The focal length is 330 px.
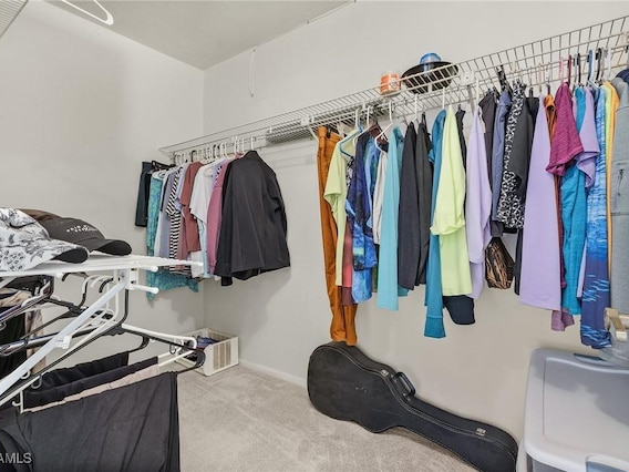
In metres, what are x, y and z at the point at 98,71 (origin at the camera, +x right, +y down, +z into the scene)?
(-1.54, -1.16, 2.33)

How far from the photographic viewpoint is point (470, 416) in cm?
173

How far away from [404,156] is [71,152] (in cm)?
219

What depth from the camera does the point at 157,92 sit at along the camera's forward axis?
2.67 meters

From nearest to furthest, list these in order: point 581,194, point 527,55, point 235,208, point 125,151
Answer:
point 581,194, point 527,55, point 235,208, point 125,151

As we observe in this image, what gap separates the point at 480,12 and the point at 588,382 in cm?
170

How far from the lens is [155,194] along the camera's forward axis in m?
2.44

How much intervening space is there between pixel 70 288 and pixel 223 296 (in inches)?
41.8

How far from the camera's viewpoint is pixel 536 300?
3.46ft

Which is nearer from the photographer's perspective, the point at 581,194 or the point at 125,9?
the point at 581,194

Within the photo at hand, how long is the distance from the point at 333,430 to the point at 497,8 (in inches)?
90.9

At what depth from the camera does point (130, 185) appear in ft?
8.28

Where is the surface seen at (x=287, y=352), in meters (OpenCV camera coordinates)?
(-0.20, 0.85, 2.41)

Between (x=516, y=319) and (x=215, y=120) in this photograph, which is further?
(x=215, y=120)

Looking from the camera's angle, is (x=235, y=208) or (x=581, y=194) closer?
(x=581, y=194)

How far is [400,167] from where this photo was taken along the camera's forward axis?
1.41 meters

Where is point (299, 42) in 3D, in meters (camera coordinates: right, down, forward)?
(-0.11, -1.36, 2.34)

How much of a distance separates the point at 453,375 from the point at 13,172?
2.79m

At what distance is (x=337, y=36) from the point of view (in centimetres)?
216

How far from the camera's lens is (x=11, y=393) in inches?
26.2

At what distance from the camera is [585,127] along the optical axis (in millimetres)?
1012

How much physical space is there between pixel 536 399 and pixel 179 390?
2.07 metres

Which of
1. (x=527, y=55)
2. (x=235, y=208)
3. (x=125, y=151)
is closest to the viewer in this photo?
(x=527, y=55)
